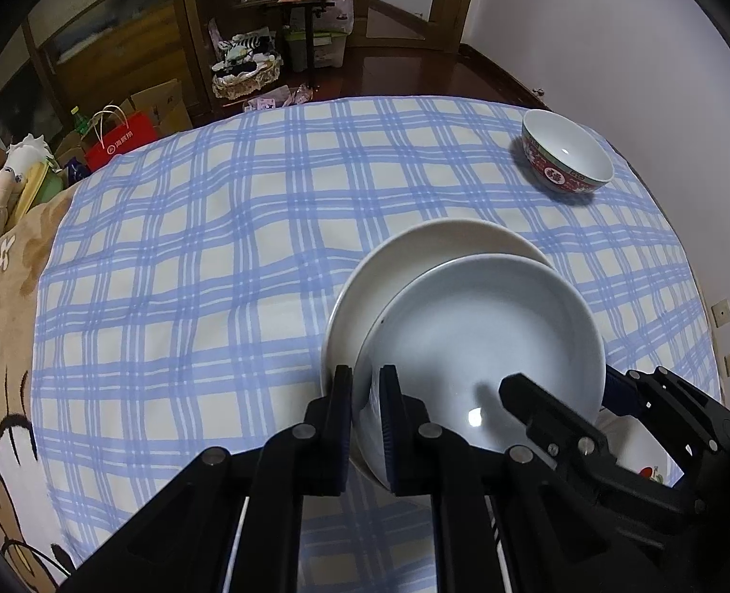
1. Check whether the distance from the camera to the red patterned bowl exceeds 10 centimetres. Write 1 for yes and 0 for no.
1
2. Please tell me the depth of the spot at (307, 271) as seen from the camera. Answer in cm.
Estimated at 19.3 centimetres.
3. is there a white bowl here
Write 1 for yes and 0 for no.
1
